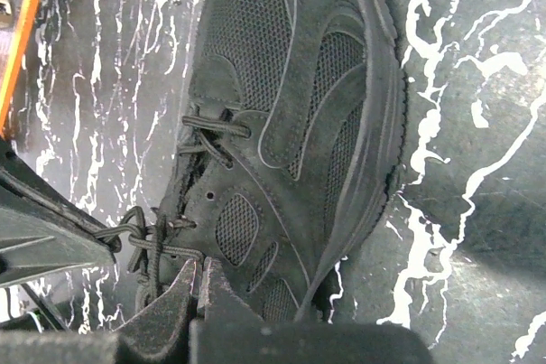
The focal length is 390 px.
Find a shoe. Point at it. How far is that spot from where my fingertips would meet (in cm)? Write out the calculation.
Where the fingertips would meet: pixel (202, 267), depth ≈ 14.9 cm
Shoe: pixel (274, 200), depth ≈ 16.8 cm
Ahead = object depth − fingertip depth = 16.8 − 14.9 = 1.9 cm
Right of the fingertips ≈ 3.0 cm
Down from the fingertips ≈ -2.6 cm
Distance = √(ahead² + right² + down²) = √(1.9² + 3.0² + (-2.6)²) = 4.4 cm
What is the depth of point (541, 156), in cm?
15.2
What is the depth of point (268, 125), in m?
0.162
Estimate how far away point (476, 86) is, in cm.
16.2
